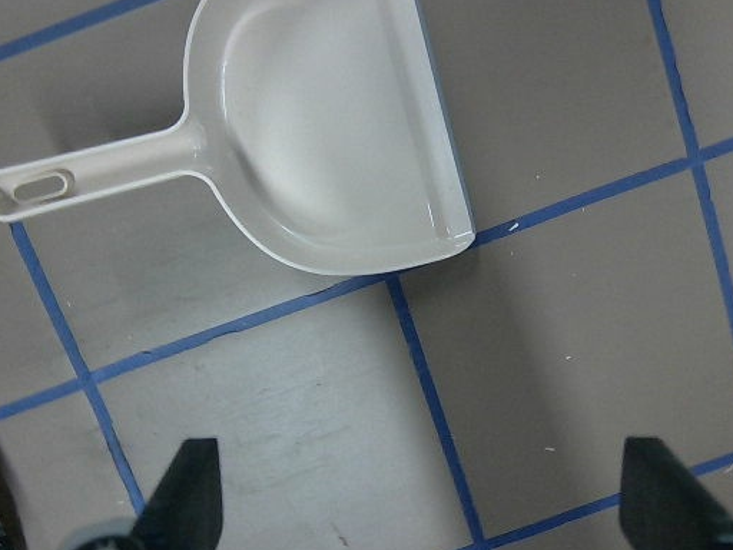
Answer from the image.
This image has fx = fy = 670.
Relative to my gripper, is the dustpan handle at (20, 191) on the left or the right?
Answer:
left
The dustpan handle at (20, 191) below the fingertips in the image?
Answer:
no
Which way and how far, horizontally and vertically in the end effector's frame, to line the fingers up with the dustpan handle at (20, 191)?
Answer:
left 22.6 cm and up 4.2 cm
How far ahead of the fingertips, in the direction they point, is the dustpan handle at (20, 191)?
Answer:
24.5 cm
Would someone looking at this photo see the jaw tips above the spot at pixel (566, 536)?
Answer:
yes
